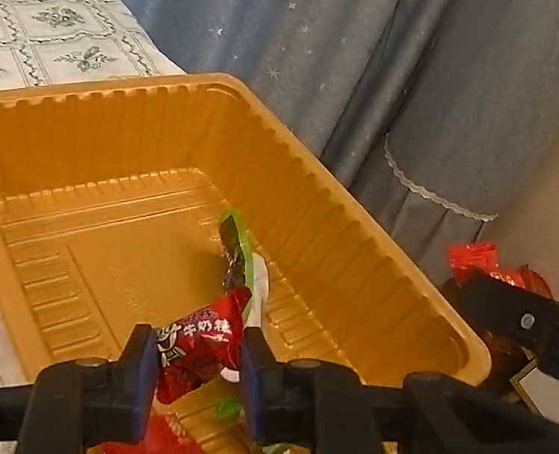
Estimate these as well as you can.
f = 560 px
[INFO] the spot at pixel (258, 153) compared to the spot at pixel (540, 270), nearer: The spot at pixel (258, 153)
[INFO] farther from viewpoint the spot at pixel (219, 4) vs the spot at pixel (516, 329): The spot at pixel (219, 4)
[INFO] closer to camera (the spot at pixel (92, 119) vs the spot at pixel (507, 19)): The spot at pixel (92, 119)
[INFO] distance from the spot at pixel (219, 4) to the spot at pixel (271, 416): 933 millimeters
